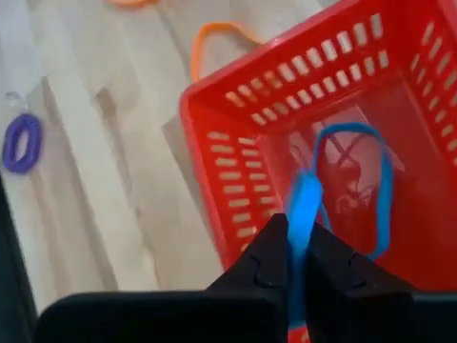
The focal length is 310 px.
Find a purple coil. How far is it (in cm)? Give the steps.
Position in the image: (26, 123)
Edge pixels: (17, 172), (27, 113)
Size in pixels = sqrt((27 - 17)^2 + (172 - 113)^2) = 60 px
Physical size: about 5.4 cm
Distance from the camera = focal length * physical size / size in pixels = 310 * 5.4 / 60 = 27.9 cm
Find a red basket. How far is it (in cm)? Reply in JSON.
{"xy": [379, 63], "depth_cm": 14.8}
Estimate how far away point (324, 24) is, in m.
0.12
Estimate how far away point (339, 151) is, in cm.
16.6
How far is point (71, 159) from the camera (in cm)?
25.4
